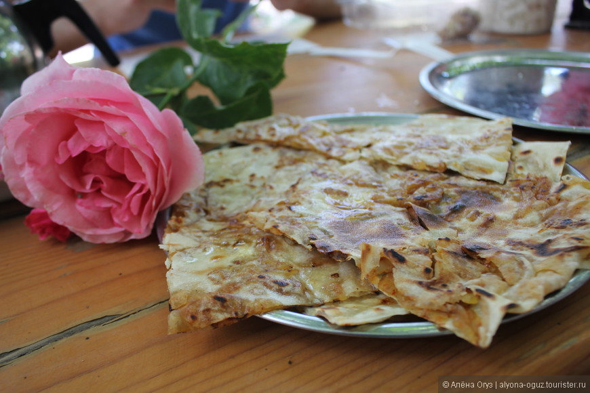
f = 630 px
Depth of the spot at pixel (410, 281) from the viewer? about 23 cm
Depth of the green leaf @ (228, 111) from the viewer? about 37 cm
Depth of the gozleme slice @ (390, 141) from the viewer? about 33 cm
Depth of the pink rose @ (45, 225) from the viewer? about 31 cm
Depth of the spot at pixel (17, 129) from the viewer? about 27 cm
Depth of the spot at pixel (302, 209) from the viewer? about 28 cm
